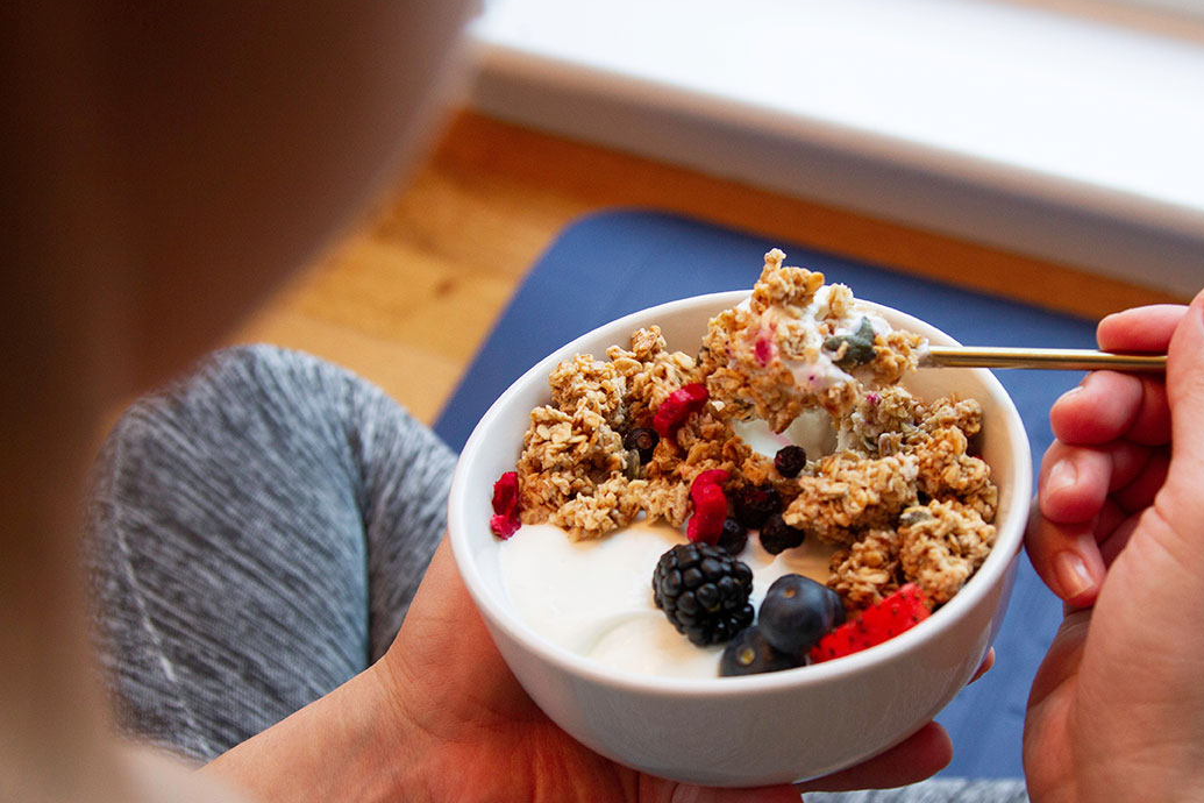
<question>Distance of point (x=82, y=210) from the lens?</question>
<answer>approximately 0.153 metres</answer>
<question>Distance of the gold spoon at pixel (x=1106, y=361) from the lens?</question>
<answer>approximately 0.378 metres</answer>
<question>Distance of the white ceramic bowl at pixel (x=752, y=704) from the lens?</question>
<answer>approximately 0.316 metres</answer>
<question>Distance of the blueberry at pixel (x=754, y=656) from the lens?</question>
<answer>approximately 0.327 metres</answer>
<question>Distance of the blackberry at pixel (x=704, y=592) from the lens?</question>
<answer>approximately 0.328 metres</answer>
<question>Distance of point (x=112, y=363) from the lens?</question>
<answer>approximately 0.161 metres</answer>
